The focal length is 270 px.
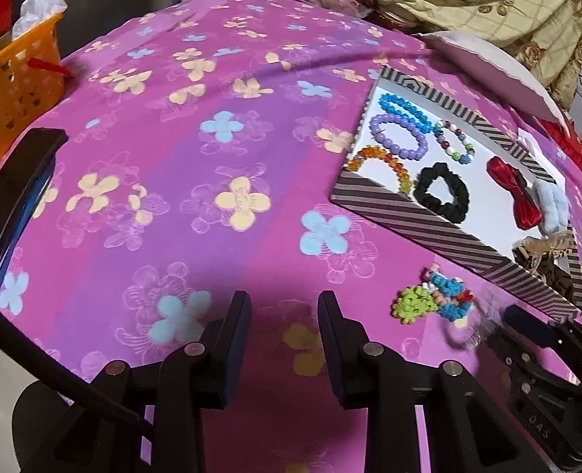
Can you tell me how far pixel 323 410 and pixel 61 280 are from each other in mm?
190

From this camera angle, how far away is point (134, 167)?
187mm

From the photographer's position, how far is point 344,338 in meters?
0.09

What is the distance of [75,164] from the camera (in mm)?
177

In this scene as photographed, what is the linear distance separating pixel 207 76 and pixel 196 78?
12 millimetres

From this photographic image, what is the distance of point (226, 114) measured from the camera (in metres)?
0.23

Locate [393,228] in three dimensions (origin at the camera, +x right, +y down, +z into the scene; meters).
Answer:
(0.078, -0.006, 0.193)

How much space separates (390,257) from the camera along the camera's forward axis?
18.6 centimetres

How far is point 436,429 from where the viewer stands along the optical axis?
0.174ft

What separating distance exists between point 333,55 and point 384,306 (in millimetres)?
329

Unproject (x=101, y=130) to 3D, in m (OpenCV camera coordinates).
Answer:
(-0.185, -0.102, 0.198)

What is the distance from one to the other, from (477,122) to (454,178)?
0.14 meters

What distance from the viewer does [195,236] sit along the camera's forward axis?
16.9cm

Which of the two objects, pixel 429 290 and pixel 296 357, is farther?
pixel 429 290

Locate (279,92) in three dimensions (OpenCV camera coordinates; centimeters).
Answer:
(-1.2, -15.8, 26.3)

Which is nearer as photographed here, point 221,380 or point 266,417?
point 221,380

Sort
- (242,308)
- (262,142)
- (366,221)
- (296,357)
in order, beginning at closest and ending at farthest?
(242,308) < (296,357) < (366,221) < (262,142)

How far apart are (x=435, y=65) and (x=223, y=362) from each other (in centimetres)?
65.4

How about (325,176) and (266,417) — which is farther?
(325,176)

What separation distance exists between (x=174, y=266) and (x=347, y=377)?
12.6cm

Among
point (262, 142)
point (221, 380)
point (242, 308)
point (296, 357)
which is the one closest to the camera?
point (221, 380)

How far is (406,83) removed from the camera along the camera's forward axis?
286mm

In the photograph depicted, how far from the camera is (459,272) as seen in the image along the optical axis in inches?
7.48
